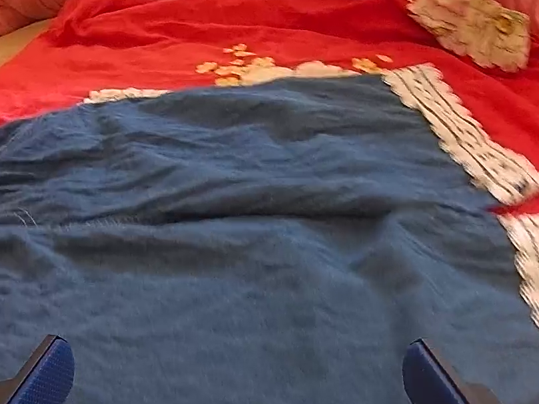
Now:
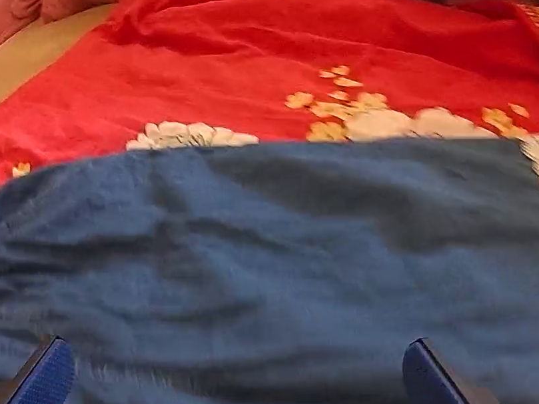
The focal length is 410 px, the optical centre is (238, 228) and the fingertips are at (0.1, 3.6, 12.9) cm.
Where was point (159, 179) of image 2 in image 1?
[103, 118]
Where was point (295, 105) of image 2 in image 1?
[203, 70]
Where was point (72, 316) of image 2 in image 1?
[44, 198]
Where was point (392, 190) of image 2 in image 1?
[272, 104]
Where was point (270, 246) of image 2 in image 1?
[186, 145]
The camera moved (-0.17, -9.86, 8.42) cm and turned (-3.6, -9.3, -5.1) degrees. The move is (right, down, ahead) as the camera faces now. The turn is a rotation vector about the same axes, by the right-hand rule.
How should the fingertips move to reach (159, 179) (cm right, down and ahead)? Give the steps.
Same point in image 1: (103, 118)
Lens distortion: too large to triangulate
Depth by eye ≈ 27.9 cm
Right of the camera = (x - centre x) * depth / focal length = (159 - 238) * 27.9 / 410 = -5.4 cm
Down from the camera = (y - centre y) * depth / focal length = (179 - 228) * 27.9 / 410 = -3.3 cm
From the fingertips = (right, down, depth) - fingertips = (-5.4, -3.3, 27.9) - (0.1, 3.6, 12.9) = (-5.5, -6.9, 15.0) cm
Would the fingertips close on that exact spot? no
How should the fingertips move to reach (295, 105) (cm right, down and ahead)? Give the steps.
Same point in image 1: (203, 70)
Lens distortion: too large to triangulate
Depth by eye ≈ 34.0 cm
Right of the camera ≈ 4.9 cm
Down from the camera ≈ -10.7 cm
From the fingertips = (right, down, depth) - fingertips = (4.9, -10.7, 34.0) - (0.1, 3.6, 12.9) = (4.8, -14.3, 21.1) cm
Would the fingertips close on that exact spot? no
